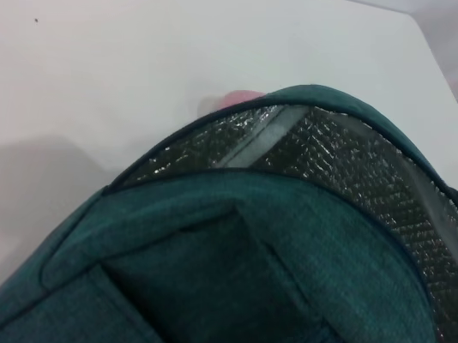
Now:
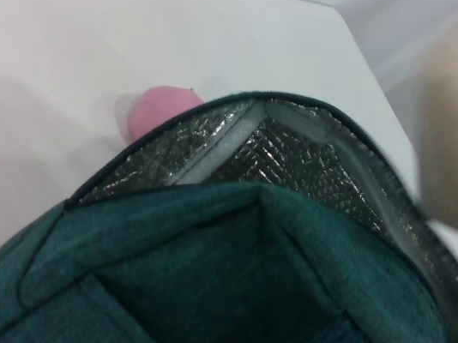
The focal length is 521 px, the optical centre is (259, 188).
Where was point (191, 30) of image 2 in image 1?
[269, 36]
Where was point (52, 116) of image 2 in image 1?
[145, 114]
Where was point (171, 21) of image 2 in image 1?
[252, 27]
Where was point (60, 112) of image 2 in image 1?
[152, 111]
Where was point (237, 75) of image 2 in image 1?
[310, 79]
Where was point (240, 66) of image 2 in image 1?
[314, 71]
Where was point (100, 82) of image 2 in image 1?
[187, 85]
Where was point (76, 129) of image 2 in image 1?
[165, 127]
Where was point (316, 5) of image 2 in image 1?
[391, 12]
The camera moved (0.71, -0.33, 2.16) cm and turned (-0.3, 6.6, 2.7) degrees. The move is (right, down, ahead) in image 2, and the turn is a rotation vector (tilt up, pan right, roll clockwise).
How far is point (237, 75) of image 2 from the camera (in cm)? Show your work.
In image 1: (310, 79)
Lens distortion: small
With the camera's turn undone = (310, 79) rotated by (0.3, -6.6, -2.7) degrees = (245, 76)
Parallax in x = 245 − 237 = 8 px, too small to triangulate
Depth by eye ≈ 52.7 cm
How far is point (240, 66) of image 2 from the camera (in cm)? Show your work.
In image 1: (314, 71)
Lens distortion: small
With the camera's turn undone = (314, 71) rotated by (0.3, -6.6, -2.7) degrees = (248, 68)
Parallax in x = 248 − 240 = 8 px, too small to triangulate
Depth by eye ≈ 54.0 cm
